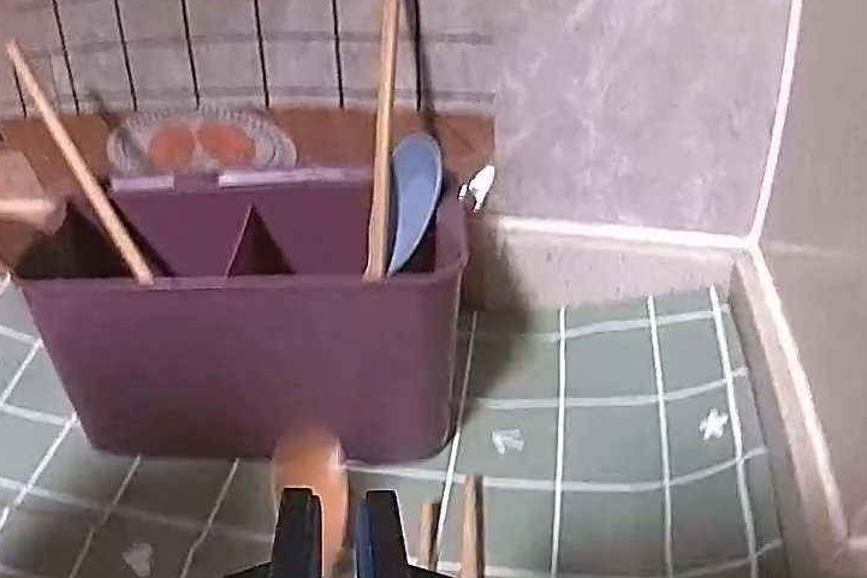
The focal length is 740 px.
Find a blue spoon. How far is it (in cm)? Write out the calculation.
Pixel: (417, 156)
Edge pixels: (415, 252), (418, 133)
Span in pixels = √((418 − 415)² + (252 − 133)²) = 119 px
Real span ≈ 5.2 cm
Depth = focal length × real span ÷ span in pixels = 740 × 5.2 ÷ 119 = 32.3 cm
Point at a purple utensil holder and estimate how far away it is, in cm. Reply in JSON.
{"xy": [257, 335], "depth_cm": 29.3}
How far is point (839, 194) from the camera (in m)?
0.249
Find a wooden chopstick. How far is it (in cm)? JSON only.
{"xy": [98, 201], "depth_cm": 33.9}
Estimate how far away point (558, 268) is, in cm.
38.8
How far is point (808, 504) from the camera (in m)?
0.230
